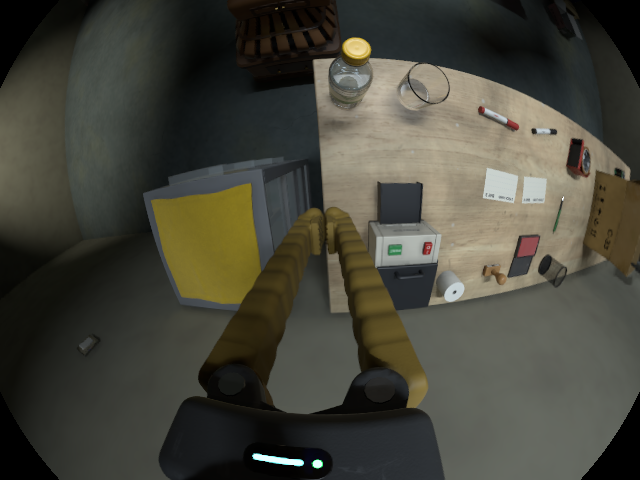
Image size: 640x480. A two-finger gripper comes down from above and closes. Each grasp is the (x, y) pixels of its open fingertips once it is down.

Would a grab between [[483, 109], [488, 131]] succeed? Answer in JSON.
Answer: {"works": false, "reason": "off_balance"}

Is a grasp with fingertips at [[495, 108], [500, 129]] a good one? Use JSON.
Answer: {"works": true}

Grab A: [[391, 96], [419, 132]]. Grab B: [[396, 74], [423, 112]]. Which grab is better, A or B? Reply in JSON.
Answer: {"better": "B", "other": "misses"}

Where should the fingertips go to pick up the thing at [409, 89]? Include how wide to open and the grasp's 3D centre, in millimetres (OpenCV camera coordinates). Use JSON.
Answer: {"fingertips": [[395, 77], [424, 112]], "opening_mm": 81, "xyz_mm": [160, -256, 293]}

